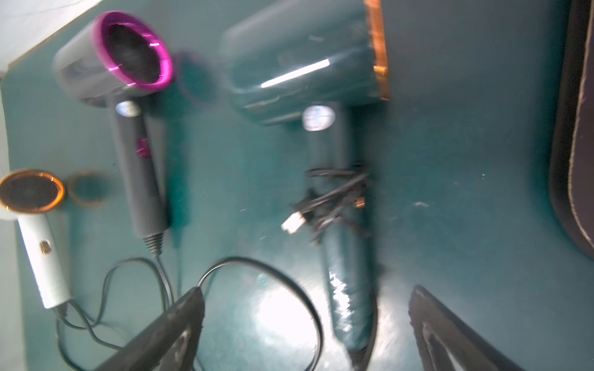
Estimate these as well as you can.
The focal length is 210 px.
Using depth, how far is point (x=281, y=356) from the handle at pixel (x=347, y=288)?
About 135 millimetres apart.
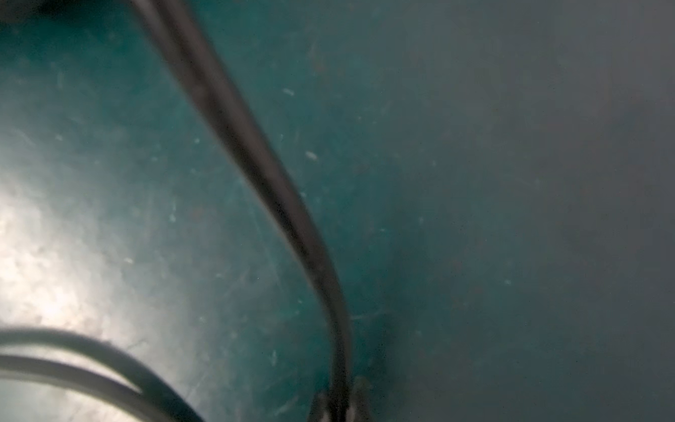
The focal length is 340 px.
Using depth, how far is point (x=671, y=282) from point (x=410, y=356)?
About 93 millimetres apart.
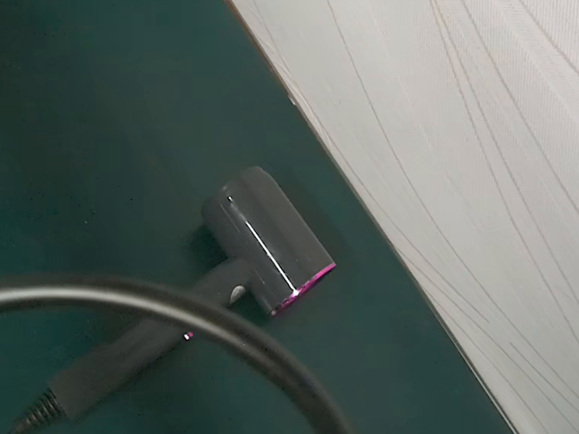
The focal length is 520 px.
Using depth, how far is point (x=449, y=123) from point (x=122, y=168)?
About 315 millimetres apart.
